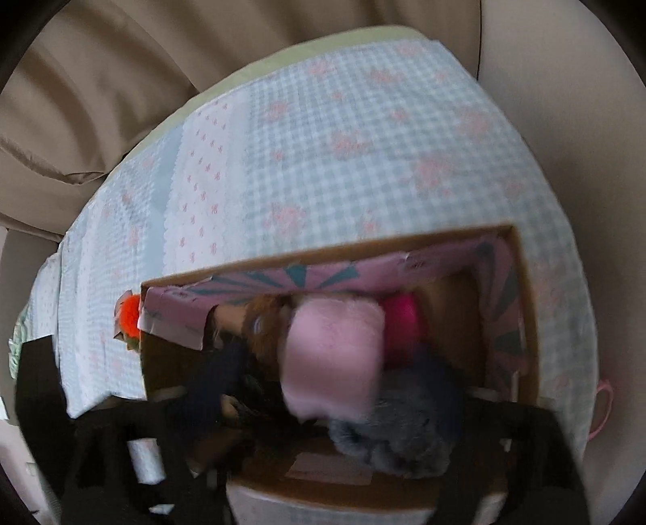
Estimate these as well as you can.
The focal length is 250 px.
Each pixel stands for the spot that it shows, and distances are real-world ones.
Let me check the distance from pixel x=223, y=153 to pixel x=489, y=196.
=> I get 36.5 centimeters.
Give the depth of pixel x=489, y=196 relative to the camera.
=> Its depth is about 19.8 centimeters.
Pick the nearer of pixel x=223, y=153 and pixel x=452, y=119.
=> Pixel x=452, y=119 is nearer.
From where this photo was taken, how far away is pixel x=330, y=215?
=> Around 25.2 centimeters.
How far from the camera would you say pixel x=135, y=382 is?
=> 31.9 centimeters from the camera.
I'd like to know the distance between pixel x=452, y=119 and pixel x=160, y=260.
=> ~46.7 centimeters
